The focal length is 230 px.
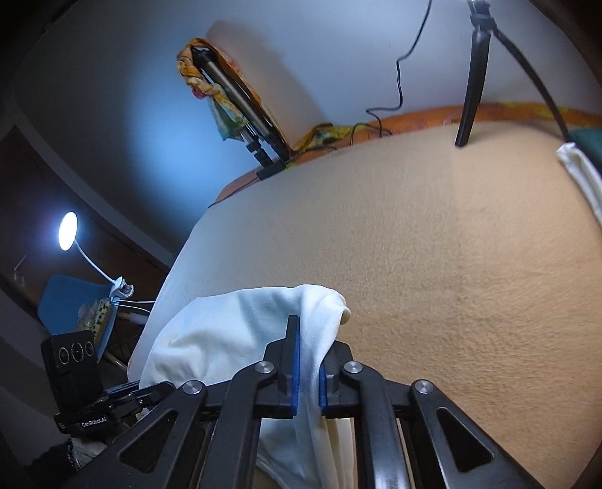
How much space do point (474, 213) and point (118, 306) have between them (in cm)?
103.8

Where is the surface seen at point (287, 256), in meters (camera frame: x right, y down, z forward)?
(-0.019, -0.003, 0.284)

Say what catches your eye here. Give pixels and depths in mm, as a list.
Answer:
- blanket (432,245): 180 mm

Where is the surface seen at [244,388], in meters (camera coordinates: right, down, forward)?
(-0.019, 0.043, 0.067)

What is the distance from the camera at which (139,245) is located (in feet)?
5.024

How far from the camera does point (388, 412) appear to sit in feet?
0.178

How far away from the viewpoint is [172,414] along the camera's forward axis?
0.052 metres

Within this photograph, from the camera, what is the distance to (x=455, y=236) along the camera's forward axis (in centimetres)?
16.9

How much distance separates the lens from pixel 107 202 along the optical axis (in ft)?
4.282

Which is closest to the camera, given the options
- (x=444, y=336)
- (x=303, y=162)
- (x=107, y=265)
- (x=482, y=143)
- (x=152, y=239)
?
(x=444, y=336)

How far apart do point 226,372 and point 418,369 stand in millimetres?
131

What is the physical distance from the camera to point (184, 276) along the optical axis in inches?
17.64

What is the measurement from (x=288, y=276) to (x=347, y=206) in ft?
0.360

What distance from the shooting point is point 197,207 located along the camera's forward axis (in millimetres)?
893

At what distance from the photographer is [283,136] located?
0.442 m

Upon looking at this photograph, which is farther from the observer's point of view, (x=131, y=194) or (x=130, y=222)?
(x=130, y=222)

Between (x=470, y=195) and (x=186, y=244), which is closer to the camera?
(x=470, y=195)

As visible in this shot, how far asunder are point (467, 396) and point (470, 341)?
0.038 meters
